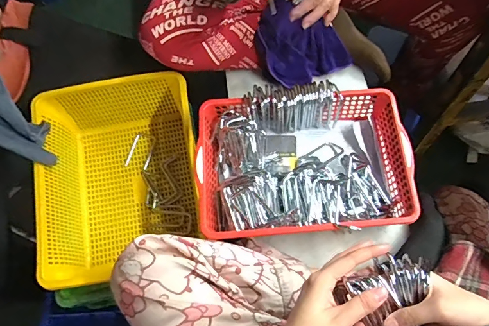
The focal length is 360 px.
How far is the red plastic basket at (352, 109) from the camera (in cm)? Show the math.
Endpoints: (194, 169), (413, 152)
True size ≈ 41.1 cm
Size in pixels = √((413 − 194)² + (169 − 152)²) = 220 px
Depth = focal length × true size / size in pixels = 360 × 41.1 / 220 = 67.3 cm
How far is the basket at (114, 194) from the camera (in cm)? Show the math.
Endpoints: (107, 79), (106, 282)
True size ≈ 42.2 cm
Size in pixels = √((107 − 106)² + (282 − 79)²) = 203 px
Depth = focal length × true size / size in pixels = 360 × 42.2 / 203 = 74.8 cm
